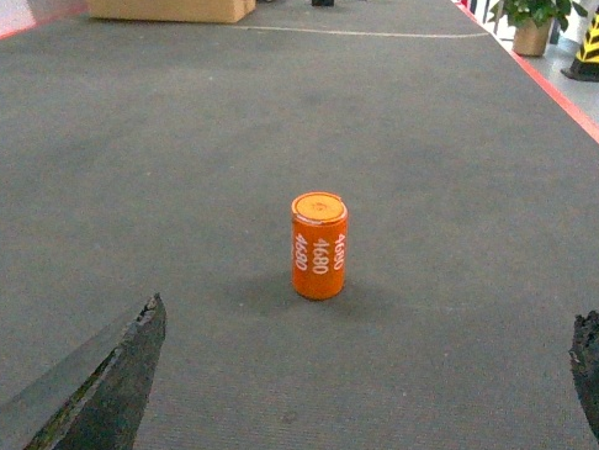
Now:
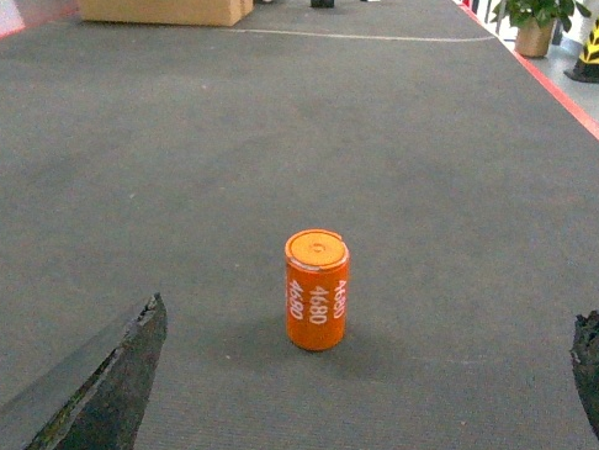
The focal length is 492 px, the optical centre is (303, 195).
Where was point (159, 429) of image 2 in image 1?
[183, 359]
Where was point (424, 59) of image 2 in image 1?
[420, 54]
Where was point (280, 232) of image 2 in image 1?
[285, 204]
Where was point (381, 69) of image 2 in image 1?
[379, 63]
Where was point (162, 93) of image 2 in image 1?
[171, 84]
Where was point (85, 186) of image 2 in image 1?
[105, 166]
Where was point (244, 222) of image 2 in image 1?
[252, 196]
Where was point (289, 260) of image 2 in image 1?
[294, 217]
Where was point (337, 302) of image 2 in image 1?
[336, 254]
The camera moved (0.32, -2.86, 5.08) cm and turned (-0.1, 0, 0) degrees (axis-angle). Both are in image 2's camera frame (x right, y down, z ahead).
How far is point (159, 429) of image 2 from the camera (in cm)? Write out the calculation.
Match in image 1: (183, 359)
Lens distortion: small
Corrected for the turn = (183, 359) rotated by (0.1, 0, 0) degrees = (183, 358)
Disparity in y = 358 - 429 = -71 px
Pixels from centre = 358 - 195 = 163 px
Depth = (focal length × move down - pixels from centre × move ahead) / disparity = (492 × (-2.86) - 163 × 5.08) / (-71) = (-1407.12 - 828.04) / (-71) = -2235.16 / (-71) = 31.5 cm
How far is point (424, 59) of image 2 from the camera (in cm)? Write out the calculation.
Match in image 1: (420, 54)
Lens distortion: small
Corrected for the turn = (420, 54) rotated by (0.1, 0, 0) degrees = (420, 53)
Disparity in y = 53 - 59 = -6 px, too small to triangulate
Depth by eye ≈ 112.6 cm
